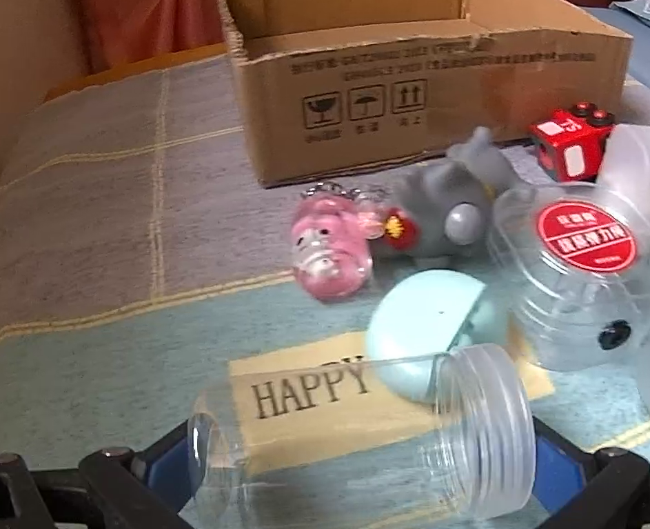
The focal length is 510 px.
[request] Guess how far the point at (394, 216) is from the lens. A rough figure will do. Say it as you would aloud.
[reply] twenty-one centimetres
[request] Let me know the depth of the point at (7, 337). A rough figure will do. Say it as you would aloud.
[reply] twenty-two centimetres
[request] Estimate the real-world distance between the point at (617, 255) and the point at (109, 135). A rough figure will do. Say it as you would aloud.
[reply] thirty-four centimetres
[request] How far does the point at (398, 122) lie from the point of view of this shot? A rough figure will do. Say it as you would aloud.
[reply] twenty-eight centimetres
